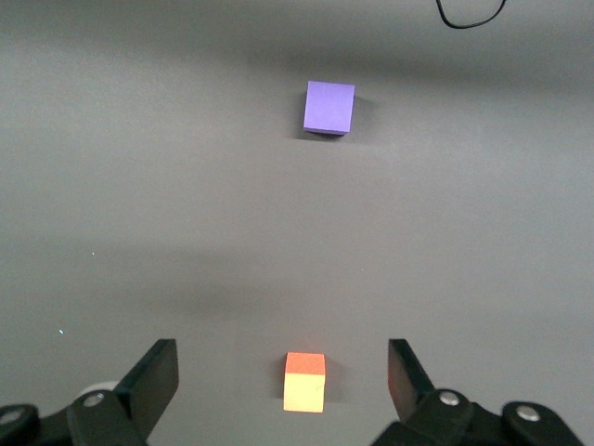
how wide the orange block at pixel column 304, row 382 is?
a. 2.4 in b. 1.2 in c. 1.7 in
a. 2.4 in
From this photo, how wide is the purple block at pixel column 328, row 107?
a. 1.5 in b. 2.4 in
b. 2.4 in
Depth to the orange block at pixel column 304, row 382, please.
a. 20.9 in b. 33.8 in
a. 20.9 in
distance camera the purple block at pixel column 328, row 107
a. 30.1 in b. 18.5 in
b. 18.5 in
